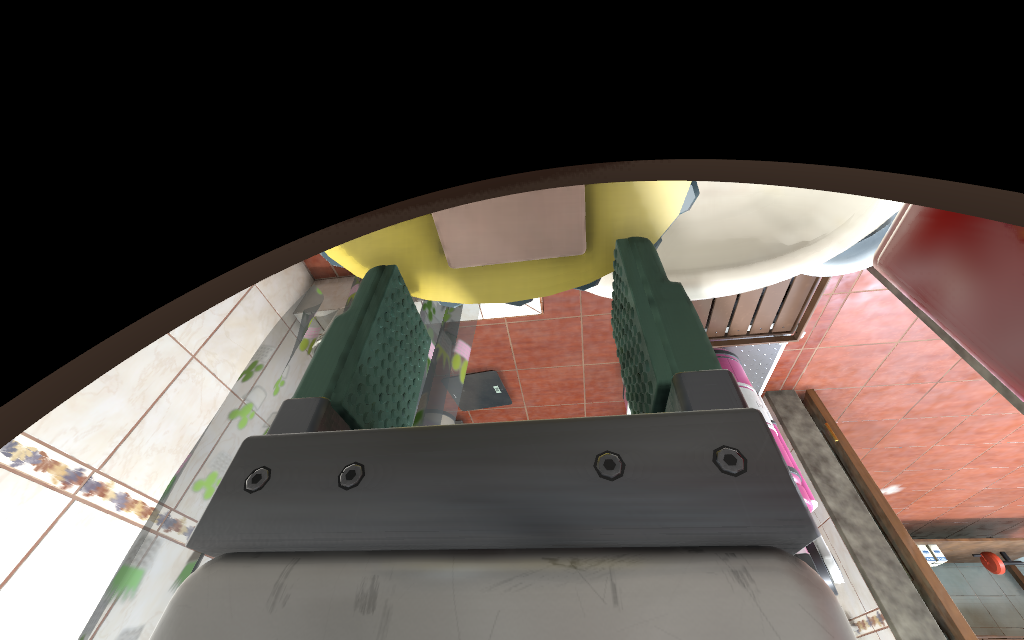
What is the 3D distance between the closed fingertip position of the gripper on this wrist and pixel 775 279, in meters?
0.51

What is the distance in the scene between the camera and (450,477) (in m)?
0.06

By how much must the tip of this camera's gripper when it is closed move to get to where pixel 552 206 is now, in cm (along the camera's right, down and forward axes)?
(1.3, -2.8, -1.0)

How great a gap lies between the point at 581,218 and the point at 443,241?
47 mm

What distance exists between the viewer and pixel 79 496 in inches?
28.46

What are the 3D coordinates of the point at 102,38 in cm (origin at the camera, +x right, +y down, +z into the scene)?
(-8.1, -5.5, 7.5)

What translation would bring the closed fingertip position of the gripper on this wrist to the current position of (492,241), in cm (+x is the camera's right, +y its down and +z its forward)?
(-0.6, -1.9, 0.0)

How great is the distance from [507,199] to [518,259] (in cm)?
2.3

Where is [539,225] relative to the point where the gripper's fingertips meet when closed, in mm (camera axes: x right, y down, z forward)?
(9, -23, -5)

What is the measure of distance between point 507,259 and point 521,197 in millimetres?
24

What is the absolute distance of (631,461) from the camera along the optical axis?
2.36 inches

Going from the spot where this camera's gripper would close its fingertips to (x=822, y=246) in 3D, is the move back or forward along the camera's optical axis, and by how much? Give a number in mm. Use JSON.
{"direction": "forward", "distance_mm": 341}

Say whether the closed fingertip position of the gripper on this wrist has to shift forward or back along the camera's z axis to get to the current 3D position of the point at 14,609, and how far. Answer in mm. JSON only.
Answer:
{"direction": "forward", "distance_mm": 497}

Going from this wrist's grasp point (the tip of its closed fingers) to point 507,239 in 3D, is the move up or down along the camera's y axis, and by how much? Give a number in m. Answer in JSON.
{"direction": "up", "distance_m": 0.019}

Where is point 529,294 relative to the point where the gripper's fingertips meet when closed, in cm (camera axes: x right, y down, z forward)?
(0.7, -0.2, 2.2)

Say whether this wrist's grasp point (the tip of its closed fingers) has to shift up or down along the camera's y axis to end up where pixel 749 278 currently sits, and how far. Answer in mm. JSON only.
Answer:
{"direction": "up", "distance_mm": 46}

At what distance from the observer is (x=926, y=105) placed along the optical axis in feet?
0.06

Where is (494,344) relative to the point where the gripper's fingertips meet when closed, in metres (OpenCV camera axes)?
(-0.081, 0.122, 1.654)

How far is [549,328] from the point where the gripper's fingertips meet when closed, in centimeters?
157.9

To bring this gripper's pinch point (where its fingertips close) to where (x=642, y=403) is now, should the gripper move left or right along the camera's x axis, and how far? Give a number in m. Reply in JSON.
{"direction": "right", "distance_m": 0.032}
